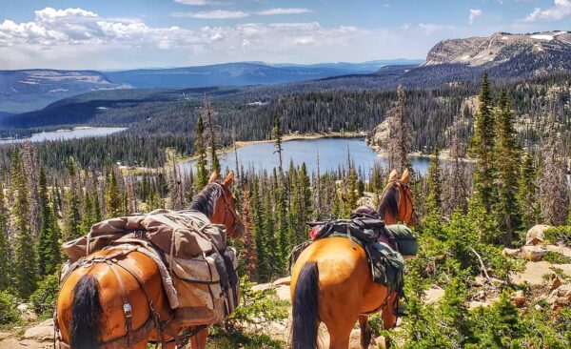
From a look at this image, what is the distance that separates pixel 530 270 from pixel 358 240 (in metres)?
10.5

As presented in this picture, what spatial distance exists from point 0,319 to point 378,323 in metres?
10.6

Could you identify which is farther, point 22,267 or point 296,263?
point 22,267

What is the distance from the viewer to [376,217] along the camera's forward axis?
7535 millimetres

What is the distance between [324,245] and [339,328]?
3.81 ft

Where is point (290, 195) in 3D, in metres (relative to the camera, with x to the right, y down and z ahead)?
(0.94, 3.86, 78.12)

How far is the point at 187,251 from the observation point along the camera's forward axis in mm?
6035

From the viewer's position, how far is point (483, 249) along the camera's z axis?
12.5 metres

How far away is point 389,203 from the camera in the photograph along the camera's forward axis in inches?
356

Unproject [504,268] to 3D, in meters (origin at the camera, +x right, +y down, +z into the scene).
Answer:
(5.66, 2.42, 11.17)

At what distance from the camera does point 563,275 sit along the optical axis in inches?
412

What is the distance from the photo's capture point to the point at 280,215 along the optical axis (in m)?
57.9

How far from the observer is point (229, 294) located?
6637 millimetres

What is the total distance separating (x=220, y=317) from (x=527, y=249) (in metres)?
14.1

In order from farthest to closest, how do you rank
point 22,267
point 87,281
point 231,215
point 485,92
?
point 22,267 > point 485,92 > point 231,215 > point 87,281

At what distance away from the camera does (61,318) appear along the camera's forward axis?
16.1ft

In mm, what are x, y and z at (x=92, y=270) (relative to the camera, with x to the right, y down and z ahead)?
(-2227, 1105, 5008)

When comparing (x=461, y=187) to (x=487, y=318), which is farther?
(x=461, y=187)

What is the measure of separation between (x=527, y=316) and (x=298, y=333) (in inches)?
150

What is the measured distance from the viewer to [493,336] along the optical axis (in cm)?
621

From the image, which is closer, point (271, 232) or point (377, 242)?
point (377, 242)

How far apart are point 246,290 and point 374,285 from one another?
437cm

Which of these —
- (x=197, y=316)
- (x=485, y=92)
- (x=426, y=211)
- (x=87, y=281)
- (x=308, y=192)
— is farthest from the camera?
(x=308, y=192)
